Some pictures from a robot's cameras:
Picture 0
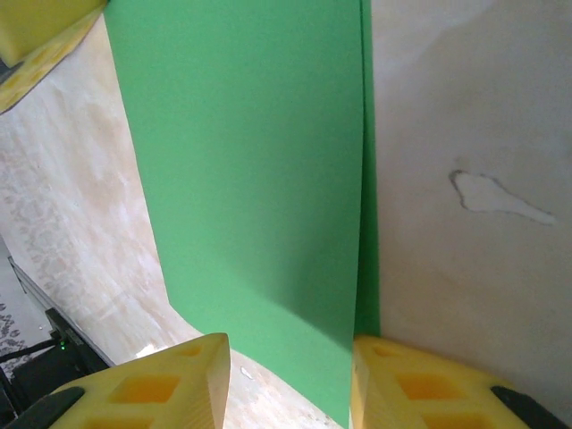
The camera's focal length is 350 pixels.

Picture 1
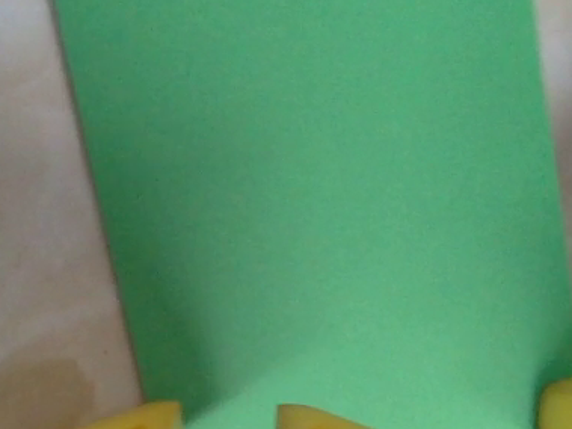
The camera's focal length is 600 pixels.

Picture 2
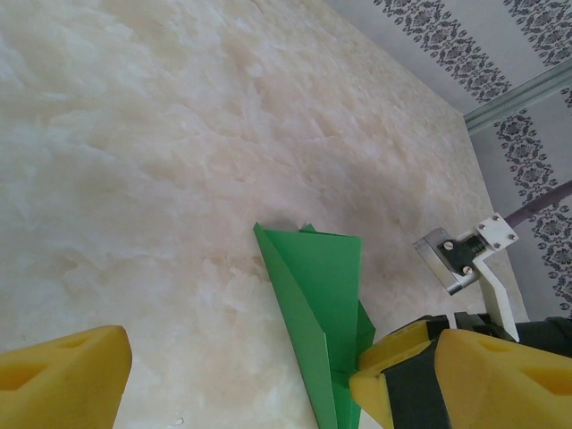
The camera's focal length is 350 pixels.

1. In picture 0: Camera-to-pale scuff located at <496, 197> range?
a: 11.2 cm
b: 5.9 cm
b: 5.9 cm
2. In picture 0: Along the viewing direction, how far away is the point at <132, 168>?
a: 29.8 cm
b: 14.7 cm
b: 14.7 cm
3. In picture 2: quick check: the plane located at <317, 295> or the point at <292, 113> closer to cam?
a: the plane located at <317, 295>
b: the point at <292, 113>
a: the plane located at <317, 295>
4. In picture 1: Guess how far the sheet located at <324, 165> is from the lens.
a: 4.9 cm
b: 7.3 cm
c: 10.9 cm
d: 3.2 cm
c: 10.9 cm
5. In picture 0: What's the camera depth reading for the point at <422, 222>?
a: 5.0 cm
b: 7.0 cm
b: 7.0 cm
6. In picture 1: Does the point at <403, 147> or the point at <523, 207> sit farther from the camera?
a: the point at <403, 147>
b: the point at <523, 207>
b: the point at <523, 207>
